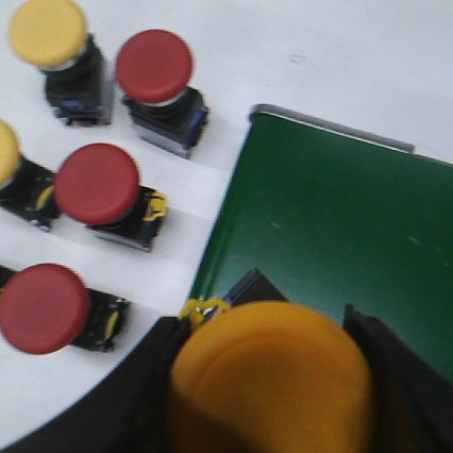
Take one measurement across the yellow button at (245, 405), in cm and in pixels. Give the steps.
True span ≈ 3.8 cm
Opposite edges: (167, 405), (373, 405)
Apparent span = 373 - 167 = 206 px
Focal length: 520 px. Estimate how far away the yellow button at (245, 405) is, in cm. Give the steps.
Depth = focal length × true span / apparent span = 520 × 3.8 / 206 = 9.6 cm
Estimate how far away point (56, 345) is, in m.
0.219
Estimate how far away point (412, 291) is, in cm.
23.1
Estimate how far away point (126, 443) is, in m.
0.073
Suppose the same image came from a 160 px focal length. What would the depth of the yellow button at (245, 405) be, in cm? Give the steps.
Depth = focal length × true span / apparent span = 160 × 3.8 / 206 = 3.0 cm
